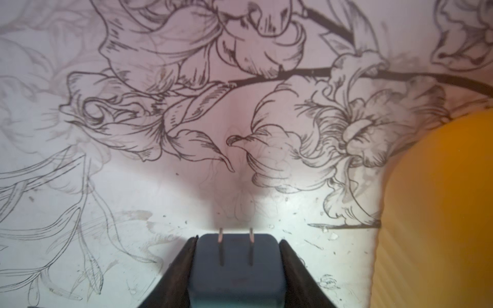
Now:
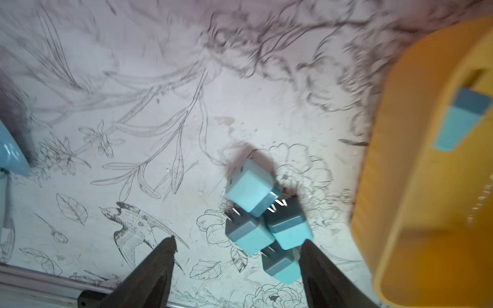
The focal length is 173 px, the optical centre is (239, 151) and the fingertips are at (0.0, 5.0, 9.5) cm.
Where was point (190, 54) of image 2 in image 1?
[54, 136]
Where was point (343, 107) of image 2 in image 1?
[309, 187]
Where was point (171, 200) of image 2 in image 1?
[98, 300]
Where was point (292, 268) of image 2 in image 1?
out of view
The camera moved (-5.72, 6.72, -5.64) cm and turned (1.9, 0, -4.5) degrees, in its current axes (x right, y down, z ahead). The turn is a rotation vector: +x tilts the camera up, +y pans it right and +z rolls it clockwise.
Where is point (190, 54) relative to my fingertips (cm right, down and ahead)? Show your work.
In image 1: (54, 136)
Lens distortion: small
Without the rotation = (54, 136) rotated by (-1.9, 0, 4.5) degrees = (56, 127)
Shift in x = 56 - 190 = -134 px
Pixels from centre = 56 - 239 = -183 px
Depth = (focal length * move right - pixels from centre * move ahead) / shift = (173 * (-5.72) - (-183) * (-5.64)) / (-134) = (-989.56 - 1032.12) / (-134) = -2021.68 / (-134) = 15.1 cm
Right of the camera ≈ -4.3 cm
Down from the camera ≈ -7.9 cm
Offset = (right, down, depth) - fingertips = (-4.3, -7.9, 15.1) - (0.0, 5.0, 9.5) = (-4.3, -12.9, 5.6) cm
Would the fingertips close on that exact spot? no
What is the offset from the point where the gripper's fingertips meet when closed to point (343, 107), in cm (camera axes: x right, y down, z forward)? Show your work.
In image 1: (309, 187)
Lens distortion: small
Without the rotation = (309, 187) rotated by (-1.9, 0, 4.5) degrees = (306, 198)
Shift in y = 198 - 107 = 91 px
Pixels from centre = 198 - 151 = 47 px
Depth = (focal length * move down - pixels from centre * move ahead) / shift = (173 * 6.72 - 47 * (-5.64)) / 91 = (1162.56 - (-265.08)) / 91 = 1427.64 / 91 = 15.7 cm
Right of the camera ≈ 9.5 cm
Down from the camera ≈ -3.7 cm
Offset = (right, down, depth) - fingertips = (9.5, -3.7, 15.7) - (0.0, 5.0, 9.5) = (9.5, -8.7, 6.2) cm
Would the fingertips close on that exact spot? no
